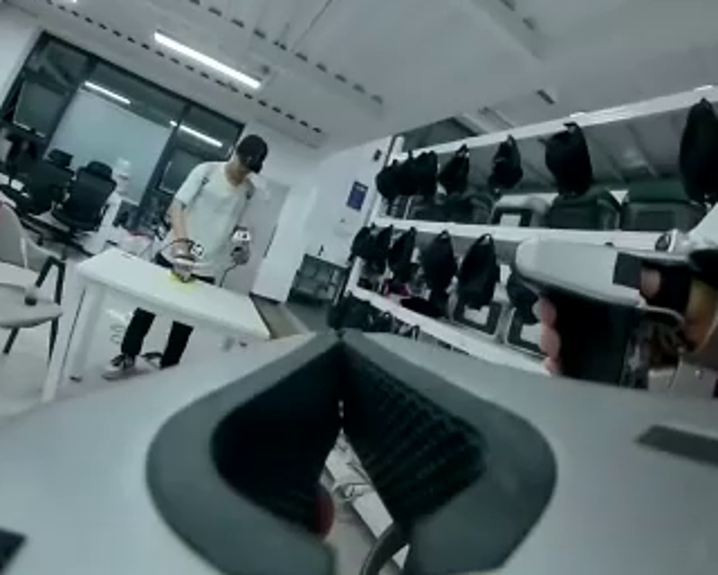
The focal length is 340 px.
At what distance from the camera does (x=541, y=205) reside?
135.8cm

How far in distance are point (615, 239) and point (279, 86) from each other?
396.5 cm

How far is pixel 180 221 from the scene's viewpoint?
1.729 metres

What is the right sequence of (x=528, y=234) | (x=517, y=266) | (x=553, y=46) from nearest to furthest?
(x=517, y=266)
(x=528, y=234)
(x=553, y=46)

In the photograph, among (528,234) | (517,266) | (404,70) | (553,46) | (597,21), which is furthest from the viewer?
(404,70)

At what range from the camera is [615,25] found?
137.4 centimetres

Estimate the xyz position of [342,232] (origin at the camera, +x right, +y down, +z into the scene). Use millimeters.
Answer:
(-266, -867, 5426)

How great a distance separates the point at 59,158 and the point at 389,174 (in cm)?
418.8

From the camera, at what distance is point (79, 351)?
157.0 centimetres

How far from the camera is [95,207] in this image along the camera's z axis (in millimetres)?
3356

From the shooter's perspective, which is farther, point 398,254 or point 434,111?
point 434,111

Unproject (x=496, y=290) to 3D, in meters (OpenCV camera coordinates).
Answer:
(0.614, 0.035, 1.517)

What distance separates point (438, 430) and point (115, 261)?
173.2cm

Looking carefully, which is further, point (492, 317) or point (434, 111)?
point (434, 111)

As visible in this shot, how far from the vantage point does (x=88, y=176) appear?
127.54 inches

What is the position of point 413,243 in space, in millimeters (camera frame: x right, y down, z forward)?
(271, -207, 1665)

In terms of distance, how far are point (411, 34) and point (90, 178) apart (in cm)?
396.7

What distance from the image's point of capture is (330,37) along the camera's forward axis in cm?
235.0

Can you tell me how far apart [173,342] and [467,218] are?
6.131ft

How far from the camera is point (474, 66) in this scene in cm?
225.4

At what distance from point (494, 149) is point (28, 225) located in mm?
4857

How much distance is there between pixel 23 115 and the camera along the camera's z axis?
302.2 centimetres

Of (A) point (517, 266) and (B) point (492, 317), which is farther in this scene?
(B) point (492, 317)
